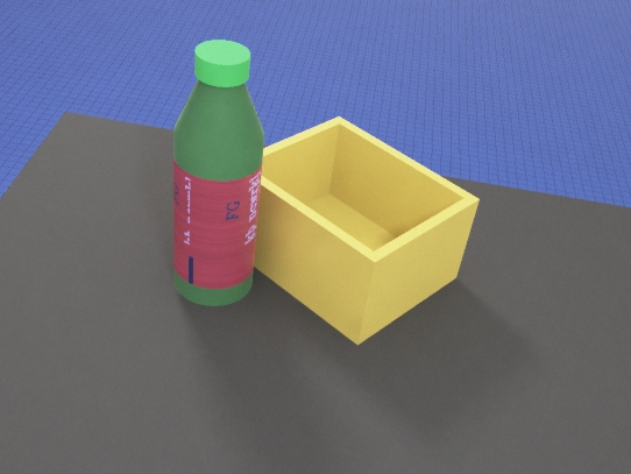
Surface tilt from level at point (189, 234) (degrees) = 90
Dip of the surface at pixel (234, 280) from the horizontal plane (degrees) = 90
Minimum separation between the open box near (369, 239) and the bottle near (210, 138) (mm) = 5
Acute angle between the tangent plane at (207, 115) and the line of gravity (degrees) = 22
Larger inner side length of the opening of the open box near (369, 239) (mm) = 114
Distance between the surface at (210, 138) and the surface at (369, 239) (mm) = 177
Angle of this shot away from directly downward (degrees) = 52
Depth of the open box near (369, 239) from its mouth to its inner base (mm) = 62
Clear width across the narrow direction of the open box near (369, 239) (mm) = 92
